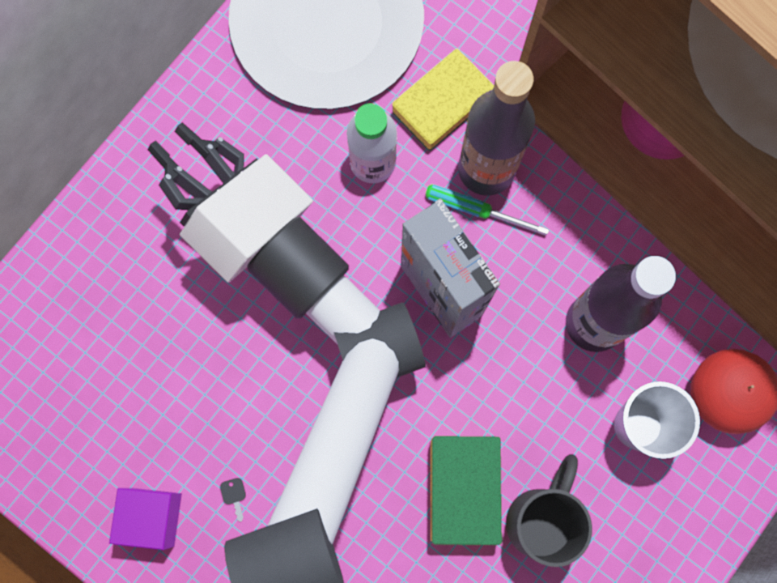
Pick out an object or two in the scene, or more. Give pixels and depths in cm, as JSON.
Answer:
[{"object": "sponge", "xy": [441, 99], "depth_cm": 101.2}, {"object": "bottle", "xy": [498, 132], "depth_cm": 86.2}]

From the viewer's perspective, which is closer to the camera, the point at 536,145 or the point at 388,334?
the point at 388,334

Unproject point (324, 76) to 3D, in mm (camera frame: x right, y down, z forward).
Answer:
(-67, -225, 1038)

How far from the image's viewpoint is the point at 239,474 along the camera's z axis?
0.966m

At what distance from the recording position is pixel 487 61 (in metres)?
1.047

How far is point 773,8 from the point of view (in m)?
0.645

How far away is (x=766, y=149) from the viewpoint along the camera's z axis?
798mm

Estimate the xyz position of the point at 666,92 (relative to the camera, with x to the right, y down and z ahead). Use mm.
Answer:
(234, -167, 832)

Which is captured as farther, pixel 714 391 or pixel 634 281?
pixel 714 391

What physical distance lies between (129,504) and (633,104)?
57.5 cm

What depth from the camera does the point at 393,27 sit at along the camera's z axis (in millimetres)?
1045

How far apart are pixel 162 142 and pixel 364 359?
1.136 ft

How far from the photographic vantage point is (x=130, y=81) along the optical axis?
4.229 ft

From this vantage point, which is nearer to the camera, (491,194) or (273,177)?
(273,177)

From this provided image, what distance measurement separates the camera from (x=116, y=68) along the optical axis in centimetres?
123.5

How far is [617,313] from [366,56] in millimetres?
403

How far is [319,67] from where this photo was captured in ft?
3.418

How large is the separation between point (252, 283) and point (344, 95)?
21.7 cm
